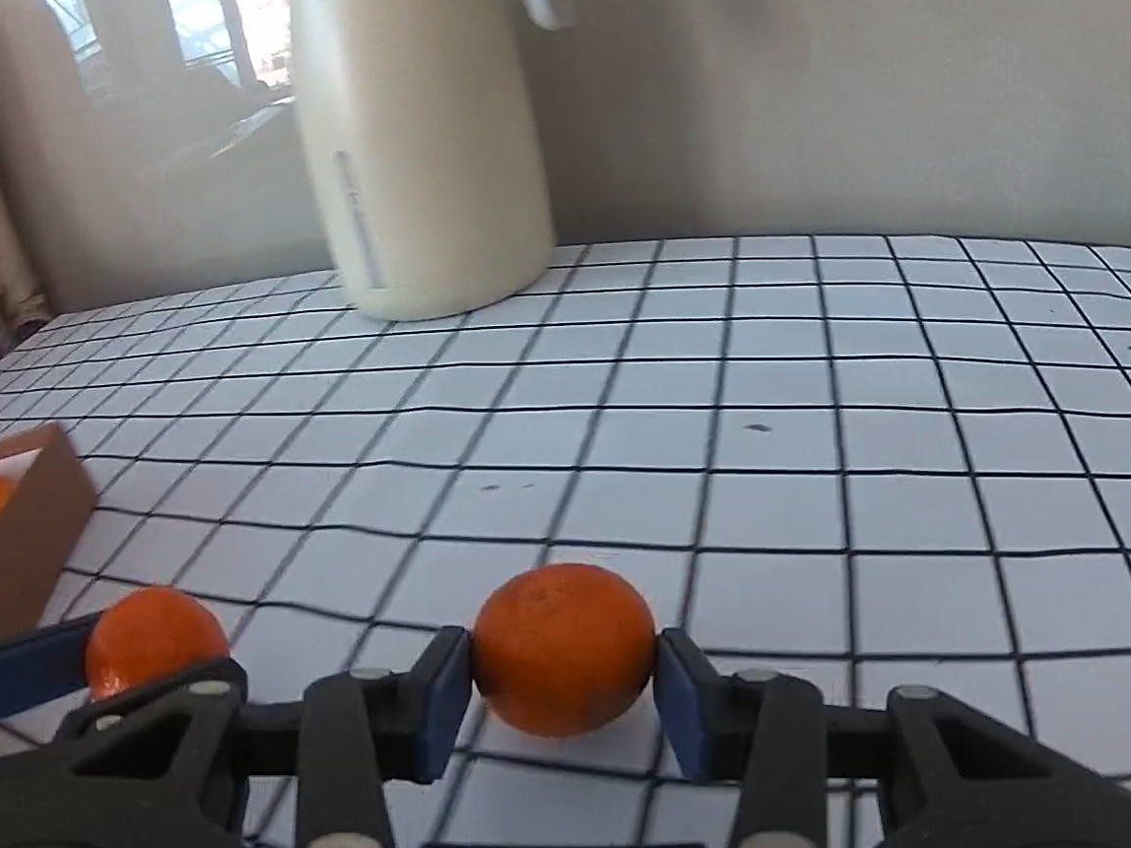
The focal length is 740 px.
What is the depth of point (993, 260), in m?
0.366
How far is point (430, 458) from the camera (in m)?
0.294
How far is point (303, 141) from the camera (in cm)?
37.2
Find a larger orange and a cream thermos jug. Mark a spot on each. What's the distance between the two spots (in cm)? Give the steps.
Larger orange: at (562, 643), depth ~ 13.5 cm
Cream thermos jug: at (414, 109), depth ~ 33.9 cm
Offset in the image plane ~ 23.0 cm
Depth offset = 33.9 - 13.5 = 20.4 cm
Straight-line distance = sqrt(offset in the image plane**2 + depth offset**2) = sqrt(23.0**2 + 20.4**2) = 30.7 cm
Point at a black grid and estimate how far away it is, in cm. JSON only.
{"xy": [868, 447], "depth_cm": 25.2}
